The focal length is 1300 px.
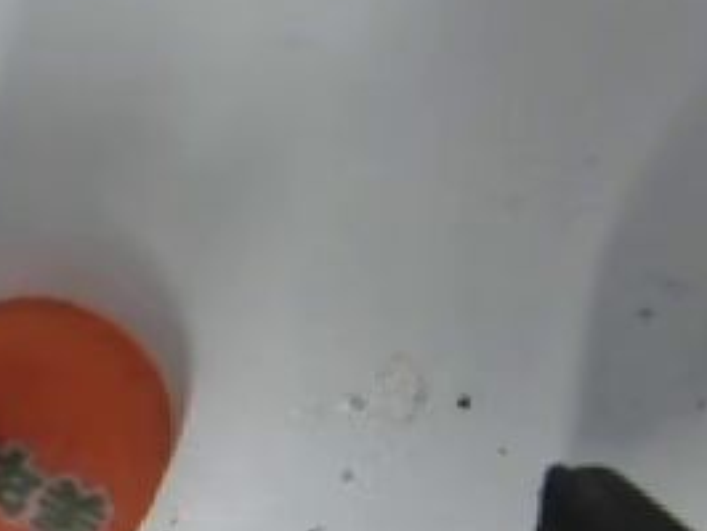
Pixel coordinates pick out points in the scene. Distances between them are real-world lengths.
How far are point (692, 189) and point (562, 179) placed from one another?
0.036ft

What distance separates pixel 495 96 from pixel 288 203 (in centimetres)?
2.1

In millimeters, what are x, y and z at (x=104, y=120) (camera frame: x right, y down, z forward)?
(-23, -14, 121)

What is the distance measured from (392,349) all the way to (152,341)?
0.023 metres

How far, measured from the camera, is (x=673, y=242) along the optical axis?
11.9 centimetres

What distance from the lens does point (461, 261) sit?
121 millimetres

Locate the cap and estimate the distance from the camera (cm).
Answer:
(27, 439), 11.8 cm

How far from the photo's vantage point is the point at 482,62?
0.116 metres

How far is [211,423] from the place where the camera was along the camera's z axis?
128 mm

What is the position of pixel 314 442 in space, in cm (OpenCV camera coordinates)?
(-0.4, 1.7, 12.7)

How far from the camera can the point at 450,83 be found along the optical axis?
0.383 ft

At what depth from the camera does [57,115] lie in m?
0.121

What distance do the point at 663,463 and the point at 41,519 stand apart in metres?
0.058

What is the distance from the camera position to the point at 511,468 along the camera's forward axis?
4.97 inches

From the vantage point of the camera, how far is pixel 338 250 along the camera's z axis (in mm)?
122
